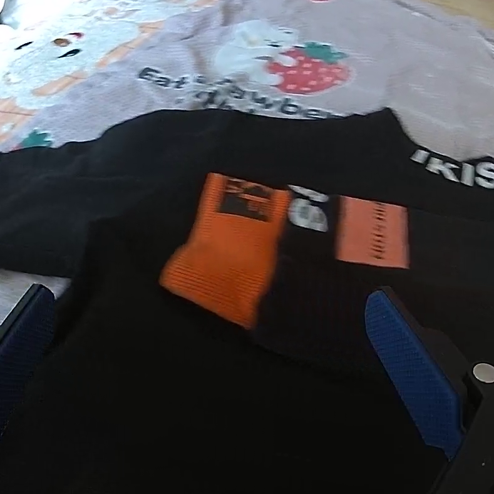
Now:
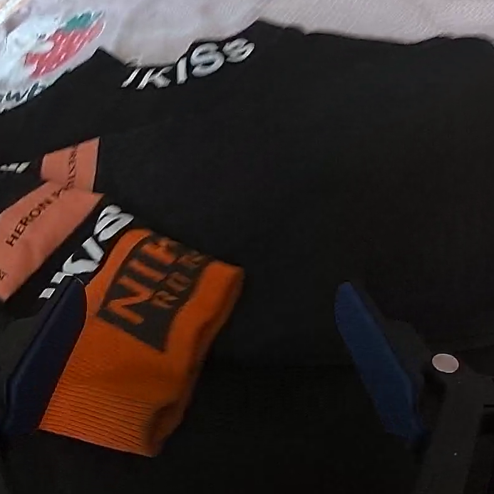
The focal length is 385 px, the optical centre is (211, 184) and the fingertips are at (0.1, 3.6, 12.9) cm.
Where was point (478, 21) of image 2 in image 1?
out of view
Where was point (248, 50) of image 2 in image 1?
out of view
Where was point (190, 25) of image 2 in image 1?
[451, 122]
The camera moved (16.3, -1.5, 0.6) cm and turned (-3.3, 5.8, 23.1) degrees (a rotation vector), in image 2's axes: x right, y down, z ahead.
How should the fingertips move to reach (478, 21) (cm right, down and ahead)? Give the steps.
In image 1: out of view, so can't triangulate
Depth by eye ≈ 20.2 cm
Right of the camera ≈ 18.5 cm
Down from the camera ≈ -11.3 cm
From the fingertips = (right, down, depth) - fingertips = (18.5, -11.3, 20.2) - (0.1, 3.6, 12.9) = (18.4, -14.9, 7.3) cm
Would closing now pinch that exact spot? no
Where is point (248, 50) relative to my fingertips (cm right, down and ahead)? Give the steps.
In image 1: out of view, so can't triangulate
Depth by eye ≈ 23.9 cm
Right of the camera ≈ 2.4 cm
Down from the camera ≈ -8.7 cm
From the fingertips = (right, down, depth) - fingertips = (2.4, -8.7, 23.9) - (0.1, 3.6, 12.9) = (2.3, -12.3, 11.0) cm
Would closing now pinch that exact spot? no
